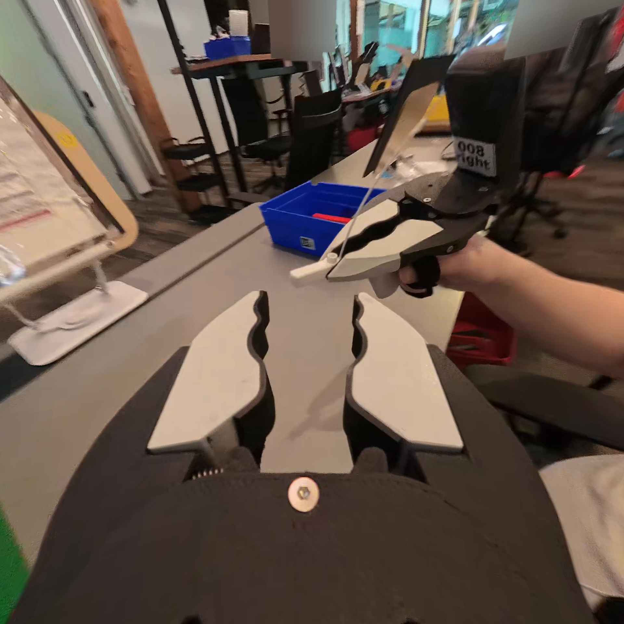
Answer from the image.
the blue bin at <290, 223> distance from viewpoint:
0.621 m
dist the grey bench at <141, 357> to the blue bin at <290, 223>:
0.415 m
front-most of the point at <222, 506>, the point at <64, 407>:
The point at <222, 506>
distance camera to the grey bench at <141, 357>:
0.453 m
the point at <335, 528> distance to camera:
0.045 m
